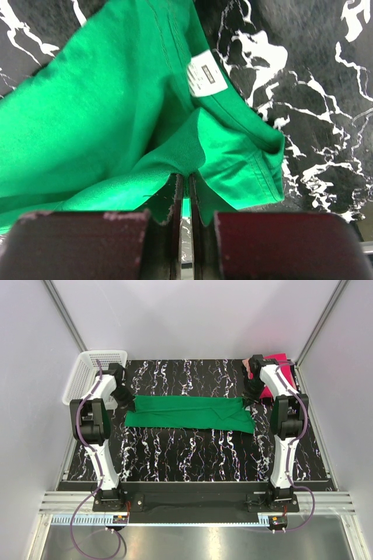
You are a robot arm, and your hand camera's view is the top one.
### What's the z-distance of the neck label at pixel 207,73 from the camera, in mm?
146 mm.

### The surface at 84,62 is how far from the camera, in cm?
Roughly 15.5 cm from the viewpoint.

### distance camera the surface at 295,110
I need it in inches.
Maybe 7.0 in.

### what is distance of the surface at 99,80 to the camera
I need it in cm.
The depth is 16.6 cm.

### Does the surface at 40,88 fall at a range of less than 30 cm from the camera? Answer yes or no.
yes

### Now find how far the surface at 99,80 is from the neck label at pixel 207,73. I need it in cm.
Somewhere around 7.9 cm.

